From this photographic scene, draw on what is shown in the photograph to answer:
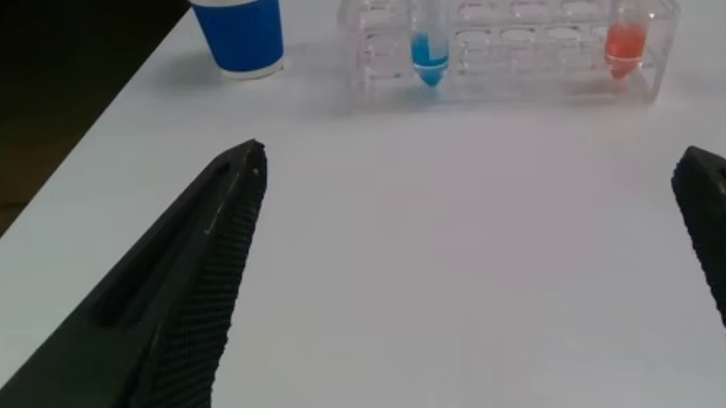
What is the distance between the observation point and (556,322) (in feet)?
0.866

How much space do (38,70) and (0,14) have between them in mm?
711

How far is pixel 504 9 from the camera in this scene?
38.0 centimetres

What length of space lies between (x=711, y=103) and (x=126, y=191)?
0.431 metres

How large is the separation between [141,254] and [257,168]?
0.112 feet

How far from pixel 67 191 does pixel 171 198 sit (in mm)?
79

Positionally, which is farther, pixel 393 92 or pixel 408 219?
pixel 393 92

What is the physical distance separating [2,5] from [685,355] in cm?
327.9

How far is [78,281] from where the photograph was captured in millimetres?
326

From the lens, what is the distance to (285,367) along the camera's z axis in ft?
0.877

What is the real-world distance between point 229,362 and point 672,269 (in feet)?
0.779

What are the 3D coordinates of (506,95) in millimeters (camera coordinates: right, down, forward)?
(112, -85, 406)

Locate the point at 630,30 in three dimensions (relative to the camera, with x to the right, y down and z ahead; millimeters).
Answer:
(192, -124, 361)

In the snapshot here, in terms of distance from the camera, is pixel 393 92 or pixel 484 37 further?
pixel 393 92

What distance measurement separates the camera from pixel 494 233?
1.028ft

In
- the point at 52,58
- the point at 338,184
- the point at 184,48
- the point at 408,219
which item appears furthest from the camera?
the point at 52,58

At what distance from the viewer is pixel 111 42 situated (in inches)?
91.77

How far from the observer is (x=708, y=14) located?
0.485 m

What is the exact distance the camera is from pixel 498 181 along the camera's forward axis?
13.56 inches

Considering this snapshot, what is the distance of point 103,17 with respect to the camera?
2520 mm

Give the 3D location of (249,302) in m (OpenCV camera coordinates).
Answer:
(-0.060, 0.053, 0.299)

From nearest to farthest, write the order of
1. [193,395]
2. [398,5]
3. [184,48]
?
[193,395] → [398,5] → [184,48]

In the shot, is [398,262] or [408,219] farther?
[408,219]
